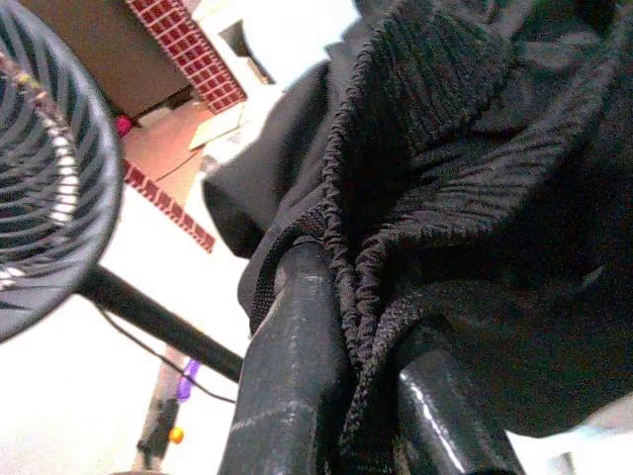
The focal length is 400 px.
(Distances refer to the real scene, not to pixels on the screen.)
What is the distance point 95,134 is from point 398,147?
278mm

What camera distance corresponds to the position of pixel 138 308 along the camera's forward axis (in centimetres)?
45.5

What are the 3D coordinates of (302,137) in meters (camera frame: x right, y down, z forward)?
(-0.009, -0.048, 0.186)

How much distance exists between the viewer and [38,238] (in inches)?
11.49

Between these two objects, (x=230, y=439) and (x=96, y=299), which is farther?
(x=96, y=299)

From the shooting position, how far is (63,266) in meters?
0.283

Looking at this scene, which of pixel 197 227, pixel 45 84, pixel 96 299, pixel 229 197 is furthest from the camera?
pixel 197 227

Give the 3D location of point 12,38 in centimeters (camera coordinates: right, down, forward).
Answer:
(-21.5, -14.1, 27.4)

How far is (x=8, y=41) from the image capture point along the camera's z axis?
10.78 inches

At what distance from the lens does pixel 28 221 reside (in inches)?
11.46

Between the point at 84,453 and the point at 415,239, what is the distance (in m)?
0.876

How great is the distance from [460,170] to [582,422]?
0.389 feet

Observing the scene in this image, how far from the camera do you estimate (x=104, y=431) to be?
760 mm

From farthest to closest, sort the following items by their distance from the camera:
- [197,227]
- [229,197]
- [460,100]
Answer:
[197,227]
[229,197]
[460,100]

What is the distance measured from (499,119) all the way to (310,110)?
0.109m

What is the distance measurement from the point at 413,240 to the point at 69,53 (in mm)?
333

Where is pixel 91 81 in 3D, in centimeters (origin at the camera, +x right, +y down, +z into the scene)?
(-17.6, -12.1, 30.1)

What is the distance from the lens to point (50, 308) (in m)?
0.287

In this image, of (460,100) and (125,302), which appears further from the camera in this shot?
(125,302)

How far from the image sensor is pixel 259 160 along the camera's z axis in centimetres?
18.0

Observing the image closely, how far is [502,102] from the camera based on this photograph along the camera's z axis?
10.3 centimetres

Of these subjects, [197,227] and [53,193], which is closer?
[53,193]

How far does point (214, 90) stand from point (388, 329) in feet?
5.853
